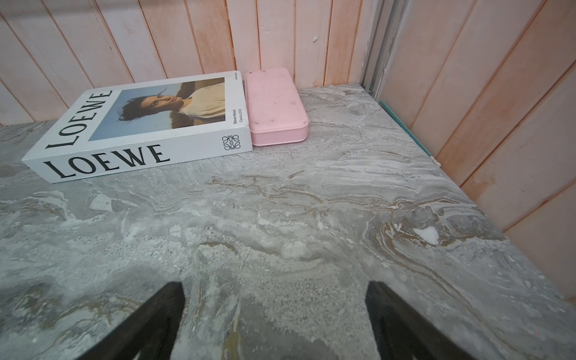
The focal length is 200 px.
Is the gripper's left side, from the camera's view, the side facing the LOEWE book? yes
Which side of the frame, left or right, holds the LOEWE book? left
